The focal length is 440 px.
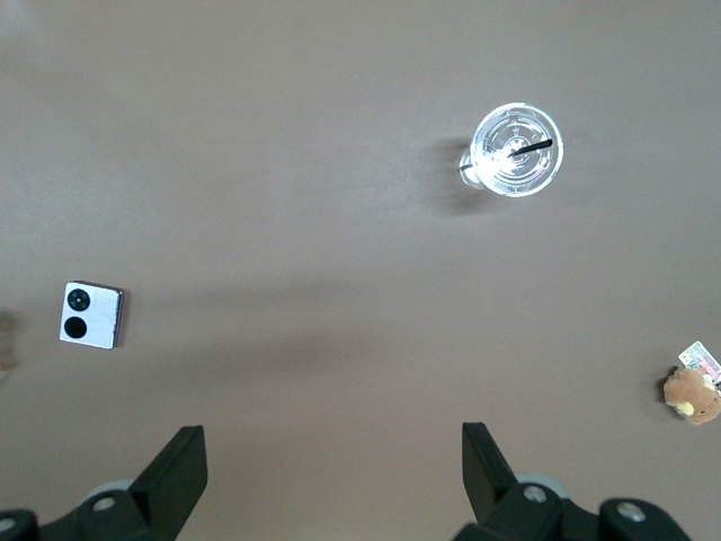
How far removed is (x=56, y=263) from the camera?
0.61 m

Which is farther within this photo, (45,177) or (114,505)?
(45,177)

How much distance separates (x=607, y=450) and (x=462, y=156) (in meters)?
0.48

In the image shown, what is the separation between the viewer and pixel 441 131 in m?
0.59

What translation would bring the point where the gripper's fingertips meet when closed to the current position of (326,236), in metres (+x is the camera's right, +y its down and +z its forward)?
(-0.041, -0.110, 0.444)

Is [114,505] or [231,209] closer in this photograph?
[114,505]

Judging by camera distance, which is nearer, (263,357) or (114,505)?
(114,505)

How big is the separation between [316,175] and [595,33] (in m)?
0.42

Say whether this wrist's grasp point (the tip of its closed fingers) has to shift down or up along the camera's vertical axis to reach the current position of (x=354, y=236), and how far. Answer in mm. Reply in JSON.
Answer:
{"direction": "up", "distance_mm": 110}

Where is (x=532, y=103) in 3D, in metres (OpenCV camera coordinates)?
(0.228, -0.228, 0.584)

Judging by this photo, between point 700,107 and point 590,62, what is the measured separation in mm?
162

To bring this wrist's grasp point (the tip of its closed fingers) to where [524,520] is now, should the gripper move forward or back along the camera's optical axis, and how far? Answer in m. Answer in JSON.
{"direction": "back", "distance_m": 0.069}

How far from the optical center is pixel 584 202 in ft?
1.97

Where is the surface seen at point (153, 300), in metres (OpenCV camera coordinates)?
(-0.299, 0.040, 0.619)

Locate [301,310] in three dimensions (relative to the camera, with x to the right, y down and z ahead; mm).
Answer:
(-88, 54, 620)

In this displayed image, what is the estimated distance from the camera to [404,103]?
586 mm

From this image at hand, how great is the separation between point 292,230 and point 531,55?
0.40m

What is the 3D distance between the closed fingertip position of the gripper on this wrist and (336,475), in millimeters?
545

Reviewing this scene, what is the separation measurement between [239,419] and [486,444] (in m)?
0.58

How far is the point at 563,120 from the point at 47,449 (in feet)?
2.90

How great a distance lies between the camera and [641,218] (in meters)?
0.60

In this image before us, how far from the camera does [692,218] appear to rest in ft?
1.98

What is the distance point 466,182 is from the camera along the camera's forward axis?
59.8cm

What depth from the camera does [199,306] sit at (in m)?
0.62

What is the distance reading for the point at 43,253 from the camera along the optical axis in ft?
2.00
